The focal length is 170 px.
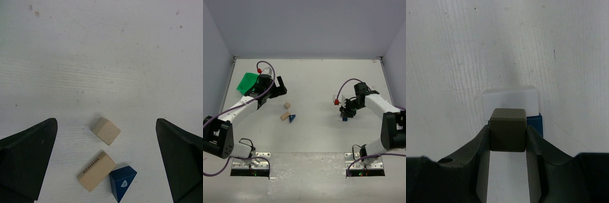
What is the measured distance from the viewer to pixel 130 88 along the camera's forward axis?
0.289m

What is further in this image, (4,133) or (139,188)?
(139,188)

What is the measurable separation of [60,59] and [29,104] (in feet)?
0.259

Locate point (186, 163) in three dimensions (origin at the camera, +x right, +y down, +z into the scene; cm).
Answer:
(4.7, 3.4, 8.6)

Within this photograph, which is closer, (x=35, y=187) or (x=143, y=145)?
(x=35, y=187)

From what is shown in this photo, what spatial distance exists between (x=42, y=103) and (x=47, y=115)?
0.060ft

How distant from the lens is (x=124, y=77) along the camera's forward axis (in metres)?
0.285

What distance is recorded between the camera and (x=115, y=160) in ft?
0.941

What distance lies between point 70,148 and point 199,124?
27.3 cm

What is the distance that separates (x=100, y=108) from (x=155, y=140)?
0.129m

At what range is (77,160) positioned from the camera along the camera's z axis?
26.7 cm

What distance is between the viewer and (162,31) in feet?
0.995

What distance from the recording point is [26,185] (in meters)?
0.101

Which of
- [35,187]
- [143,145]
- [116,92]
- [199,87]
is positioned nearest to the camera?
[35,187]

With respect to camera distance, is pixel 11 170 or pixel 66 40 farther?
pixel 66 40

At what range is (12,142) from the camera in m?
0.093

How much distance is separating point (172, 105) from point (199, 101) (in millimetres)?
74

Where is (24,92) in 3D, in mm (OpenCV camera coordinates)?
(-109, -12, 241)

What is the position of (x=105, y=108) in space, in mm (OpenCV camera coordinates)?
(7, 12, 277)

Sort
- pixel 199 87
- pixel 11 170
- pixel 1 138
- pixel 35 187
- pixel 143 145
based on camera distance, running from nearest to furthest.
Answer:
1. pixel 11 170
2. pixel 35 187
3. pixel 1 138
4. pixel 143 145
5. pixel 199 87

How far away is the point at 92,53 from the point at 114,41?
0.044 m

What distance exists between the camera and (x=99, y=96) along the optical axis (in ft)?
0.898

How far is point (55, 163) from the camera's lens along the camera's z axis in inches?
10.14
